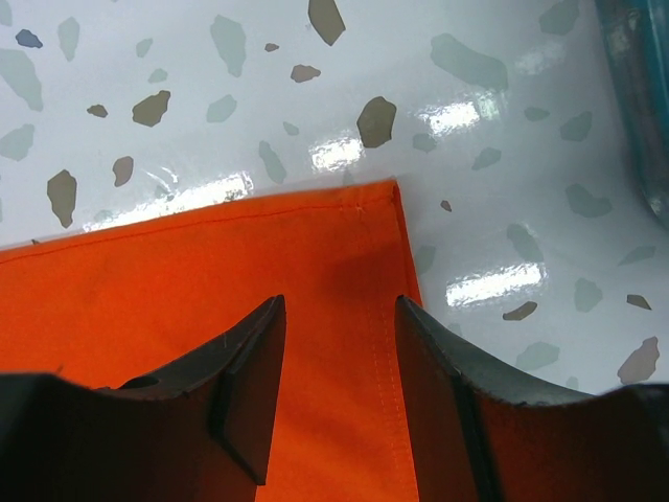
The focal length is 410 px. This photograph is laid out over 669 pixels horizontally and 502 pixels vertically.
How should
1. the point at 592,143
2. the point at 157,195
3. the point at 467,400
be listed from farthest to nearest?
the point at 157,195
the point at 592,143
the point at 467,400

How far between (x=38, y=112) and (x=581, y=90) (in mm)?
215

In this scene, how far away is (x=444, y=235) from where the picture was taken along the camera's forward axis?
6.46 inches

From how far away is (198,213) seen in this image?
17.3 centimetres

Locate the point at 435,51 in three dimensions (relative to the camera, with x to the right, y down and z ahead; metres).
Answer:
(0.034, -0.075, 0.148)

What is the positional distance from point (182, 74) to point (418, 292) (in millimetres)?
128

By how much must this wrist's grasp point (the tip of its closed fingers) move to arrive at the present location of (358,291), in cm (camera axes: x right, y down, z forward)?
(0.8, -0.4, 2.4)

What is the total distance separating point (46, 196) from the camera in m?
0.180

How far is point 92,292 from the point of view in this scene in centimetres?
18.7

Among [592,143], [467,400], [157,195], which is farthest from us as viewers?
[157,195]

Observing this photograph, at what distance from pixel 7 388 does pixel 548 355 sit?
18.1 centimetres

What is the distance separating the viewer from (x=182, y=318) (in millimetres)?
185

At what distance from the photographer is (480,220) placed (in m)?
0.161

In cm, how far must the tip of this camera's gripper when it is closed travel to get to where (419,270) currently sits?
4.0

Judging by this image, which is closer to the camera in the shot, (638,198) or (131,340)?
(638,198)

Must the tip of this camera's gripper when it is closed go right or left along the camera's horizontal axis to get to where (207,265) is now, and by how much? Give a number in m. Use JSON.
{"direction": "left", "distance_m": 0.057}

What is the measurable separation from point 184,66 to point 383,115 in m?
0.080

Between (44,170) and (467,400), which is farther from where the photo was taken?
(44,170)

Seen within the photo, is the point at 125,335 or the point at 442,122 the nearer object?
the point at 442,122

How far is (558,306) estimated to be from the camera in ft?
0.544

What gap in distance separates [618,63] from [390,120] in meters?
0.081

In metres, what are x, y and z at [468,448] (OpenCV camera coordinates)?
(0.020, 0.030, 0.063)

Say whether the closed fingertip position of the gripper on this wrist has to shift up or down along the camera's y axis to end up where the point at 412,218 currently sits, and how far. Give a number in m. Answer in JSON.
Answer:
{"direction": "up", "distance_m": 0.034}

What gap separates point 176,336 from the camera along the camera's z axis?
18.8 cm

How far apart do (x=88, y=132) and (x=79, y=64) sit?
1.04 inches

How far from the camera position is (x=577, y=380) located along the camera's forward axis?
172 millimetres

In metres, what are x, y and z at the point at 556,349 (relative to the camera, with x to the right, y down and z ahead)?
(0.089, 0.038, 0.170)
